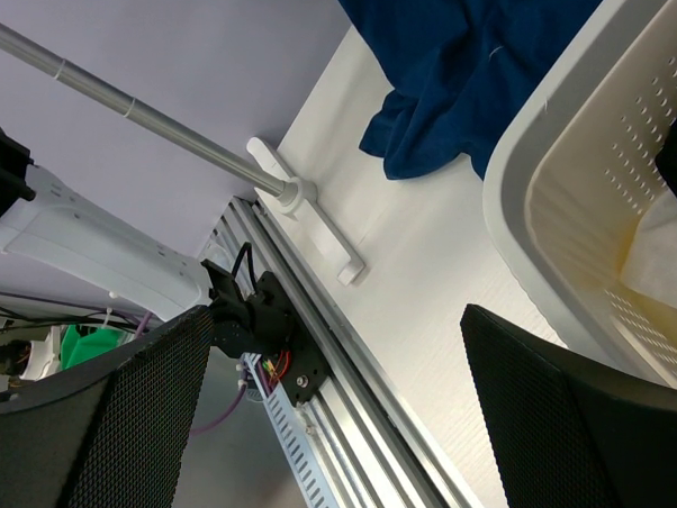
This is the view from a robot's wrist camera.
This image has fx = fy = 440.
Question: Depth-wise, which is further back, the point at x=74, y=107 or the point at x=575, y=310?
Answer: point at x=74, y=107

Question: So how far away from us is the point at x=398, y=1 in this picture? [cm]
Answer: 46.6

Question: What distance separates the point at x=46, y=363 from the camera? [cm]
Answer: 126.3

Question: Give the depth of the point at x=434, y=274 relative to the camera. [cm]
Answer: 43.7

Question: If I'm looking through this camera, how far away is the point at x=518, y=70? [cm]
Answer: 38.0

Question: Calculate the distance from the point at x=335, y=177 to the point at x=398, y=1. [cm]
Answer: 21.8

Question: The point at x=335, y=177 — depth? [cm]
Answer: 59.2

